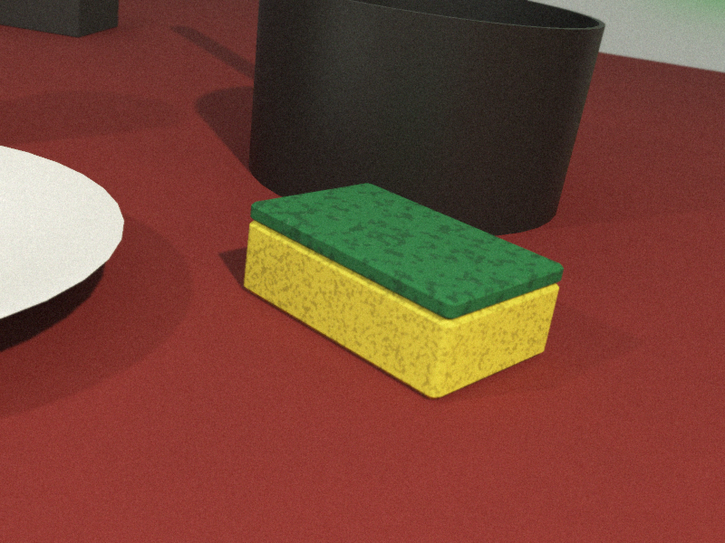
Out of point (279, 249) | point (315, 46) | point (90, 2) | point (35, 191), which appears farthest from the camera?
point (90, 2)

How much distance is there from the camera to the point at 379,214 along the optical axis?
31.5 cm

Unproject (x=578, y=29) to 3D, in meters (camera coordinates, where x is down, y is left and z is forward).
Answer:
(-0.106, -0.094, 0.392)

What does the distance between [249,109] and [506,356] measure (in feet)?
1.127

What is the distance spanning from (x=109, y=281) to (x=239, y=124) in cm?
24.6

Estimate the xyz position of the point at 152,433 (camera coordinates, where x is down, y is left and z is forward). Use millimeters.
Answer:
(42, 54, 233)

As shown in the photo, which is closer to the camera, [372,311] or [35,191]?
[372,311]

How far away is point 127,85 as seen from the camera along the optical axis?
0.594 metres

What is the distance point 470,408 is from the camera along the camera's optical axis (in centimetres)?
26.6

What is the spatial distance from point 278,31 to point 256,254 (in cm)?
13.9

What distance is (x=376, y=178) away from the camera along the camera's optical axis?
0.395m

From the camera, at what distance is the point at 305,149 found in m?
0.406

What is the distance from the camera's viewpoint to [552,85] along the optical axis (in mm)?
395

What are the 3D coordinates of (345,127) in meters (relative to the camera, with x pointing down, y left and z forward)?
(-0.063, 0.007, 0.392)

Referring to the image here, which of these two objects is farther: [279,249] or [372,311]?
[279,249]

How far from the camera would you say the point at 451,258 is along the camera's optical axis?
286mm

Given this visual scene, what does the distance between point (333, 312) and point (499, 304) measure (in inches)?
2.11

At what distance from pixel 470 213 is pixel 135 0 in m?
0.697

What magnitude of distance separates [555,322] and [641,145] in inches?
13.86

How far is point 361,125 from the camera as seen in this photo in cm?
38.8

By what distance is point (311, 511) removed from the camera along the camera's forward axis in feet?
0.695

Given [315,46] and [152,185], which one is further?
[152,185]

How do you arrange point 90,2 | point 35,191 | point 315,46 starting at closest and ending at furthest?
point 35,191 < point 315,46 < point 90,2
